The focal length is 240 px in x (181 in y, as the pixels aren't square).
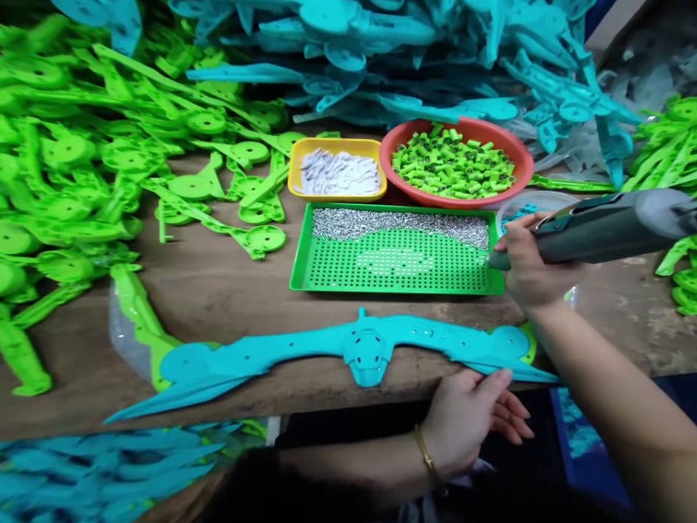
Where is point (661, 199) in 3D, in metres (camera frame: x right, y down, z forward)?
(0.138, -0.037, 0.076)

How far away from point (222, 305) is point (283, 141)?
1.008 ft

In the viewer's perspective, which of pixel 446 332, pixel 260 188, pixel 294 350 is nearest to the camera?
pixel 446 332

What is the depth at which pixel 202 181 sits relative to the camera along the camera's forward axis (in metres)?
0.38

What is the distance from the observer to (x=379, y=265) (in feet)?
1.01

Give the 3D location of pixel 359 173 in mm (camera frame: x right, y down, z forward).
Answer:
(18, -161, 342)

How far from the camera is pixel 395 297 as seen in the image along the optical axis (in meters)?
0.30

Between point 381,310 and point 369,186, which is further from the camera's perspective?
point 369,186

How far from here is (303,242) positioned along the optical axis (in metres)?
0.31

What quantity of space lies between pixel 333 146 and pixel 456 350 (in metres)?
0.38

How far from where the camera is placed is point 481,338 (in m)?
0.24

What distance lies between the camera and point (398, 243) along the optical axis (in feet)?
1.02

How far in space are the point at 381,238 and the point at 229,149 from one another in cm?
26.7

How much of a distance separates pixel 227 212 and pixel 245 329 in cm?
20.3

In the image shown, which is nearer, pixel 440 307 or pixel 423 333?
pixel 423 333

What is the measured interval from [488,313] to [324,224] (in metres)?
0.26

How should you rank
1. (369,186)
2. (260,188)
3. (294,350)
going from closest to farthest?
(294,350) < (369,186) < (260,188)

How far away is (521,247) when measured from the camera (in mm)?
151

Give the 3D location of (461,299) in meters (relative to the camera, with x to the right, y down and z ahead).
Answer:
(0.143, 0.065, 0.285)

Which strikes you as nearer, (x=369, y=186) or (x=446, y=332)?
(x=446, y=332)

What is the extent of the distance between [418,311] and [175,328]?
28.2cm

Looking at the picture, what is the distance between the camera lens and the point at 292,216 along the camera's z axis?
36.1cm

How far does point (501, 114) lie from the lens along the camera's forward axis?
304 millimetres
